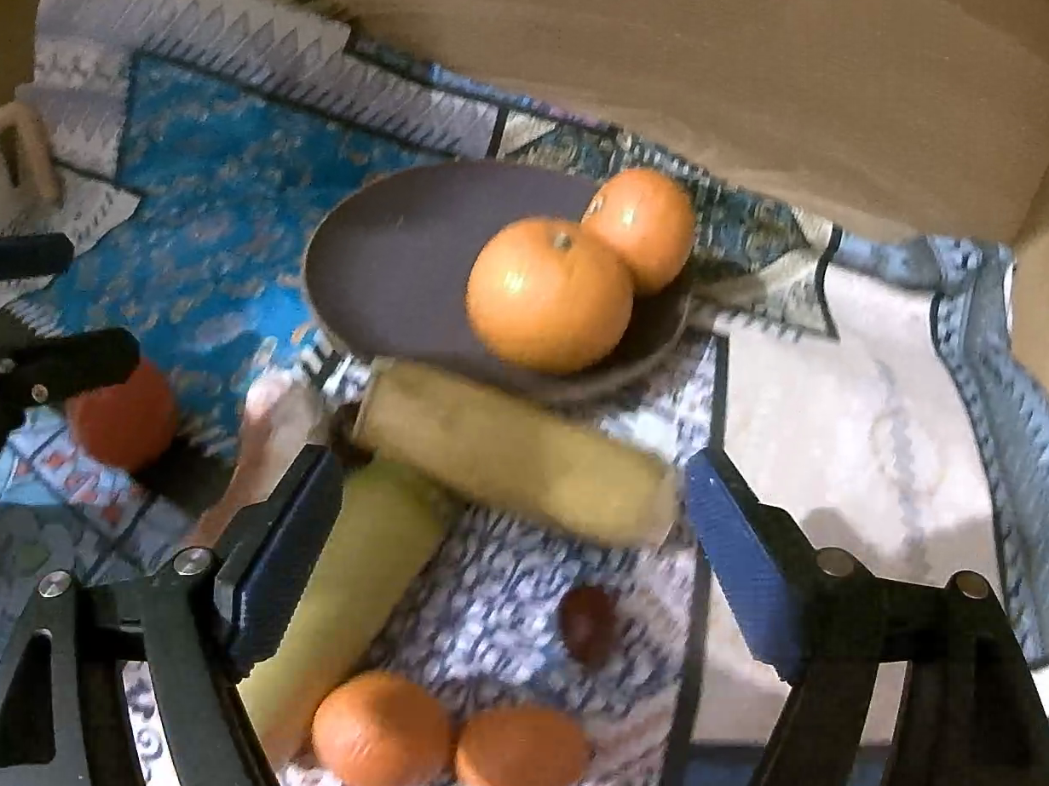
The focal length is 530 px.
Regardless of apparent size in the photo, which is smaller, the small dark reddish fruit at <588, 622> or the yellowish cylinder? Answer: The small dark reddish fruit.
Against the small dark reddish fruit at <588, 622> as a reference, what is the depth of the brown cardboard enclosure relative to the camera? Answer farther or closer. Answer: Farther.
which way does the brown cardboard enclosure need to move to get to the patterned cloth at <201, 201>? left or right? Answer: Left.
quick one: in the image, would the brown cardboard enclosure go down or up to get to the patterned cloth at <201, 201>? Answer: Down.
To move the small dark reddish fruit at <588, 622> onto the spot where the dark oval plate at <388, 269> is, which way and how far in camera left/right, up/down and forward/back? Answer: Left 8.7 cm, up 11.7 cm and forward 13.3 cm.
To bring the yellowish cylinder to the patterned cloth at <201, 201>, is the motion to the right or to the left in the image? Answer: Left.
If the yellowish cylinder were slid to the brown cardboard enclosure, which way would it move in the image, down or up? Answer: Up.
